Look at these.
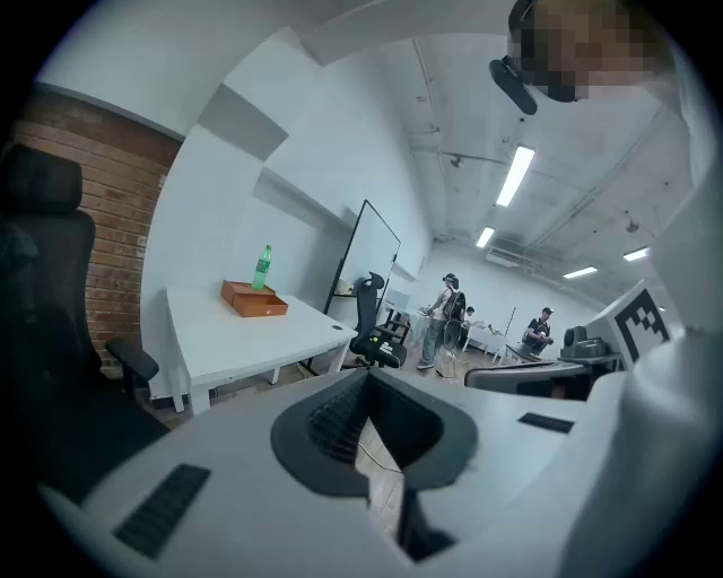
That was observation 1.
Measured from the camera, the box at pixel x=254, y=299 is 0.77 m away.
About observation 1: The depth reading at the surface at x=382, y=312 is 3.34 m.
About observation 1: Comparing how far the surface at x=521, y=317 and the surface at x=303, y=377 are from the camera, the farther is the surface at x=521, y=317.
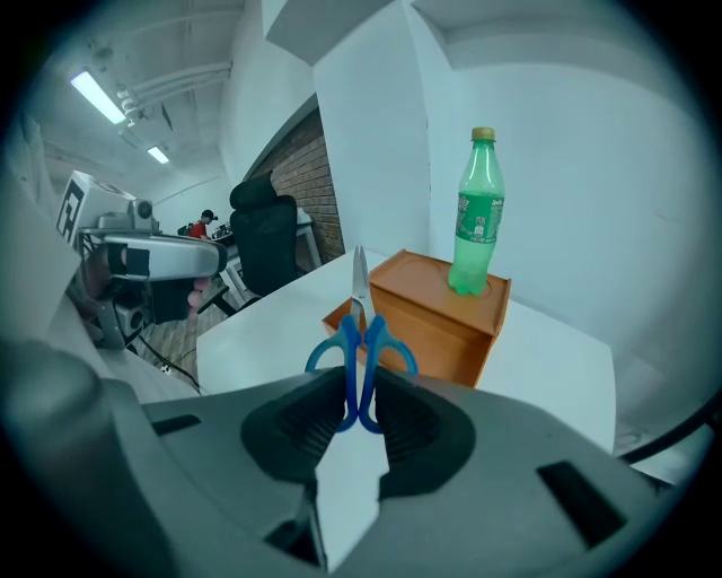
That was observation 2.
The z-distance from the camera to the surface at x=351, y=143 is 0.44 m.
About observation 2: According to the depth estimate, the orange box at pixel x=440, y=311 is 0.24 m from the camera.
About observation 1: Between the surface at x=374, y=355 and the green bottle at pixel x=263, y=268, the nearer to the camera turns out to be the green bottle at pixel x=263, y=268.
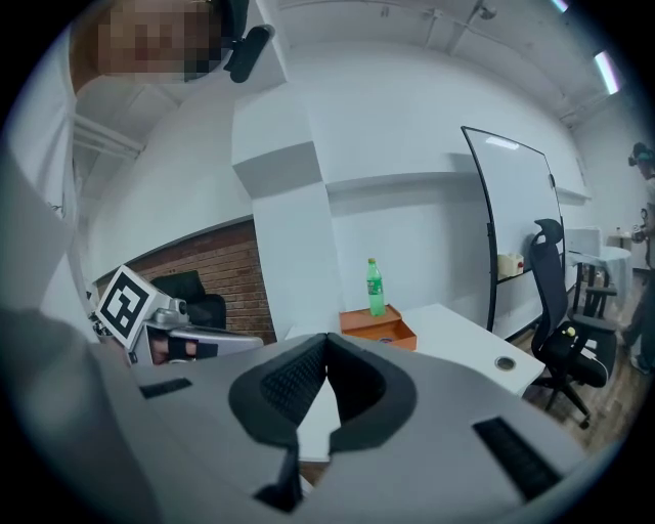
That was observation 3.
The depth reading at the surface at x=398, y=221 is 0.90 m.
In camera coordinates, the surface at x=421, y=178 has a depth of 0.80 m.
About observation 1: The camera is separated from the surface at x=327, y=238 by 1.60 m.
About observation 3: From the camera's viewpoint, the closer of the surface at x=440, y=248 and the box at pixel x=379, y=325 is the box at pixel x=379, y=325.
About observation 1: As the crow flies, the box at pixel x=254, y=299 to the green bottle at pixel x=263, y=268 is 0.17 m.
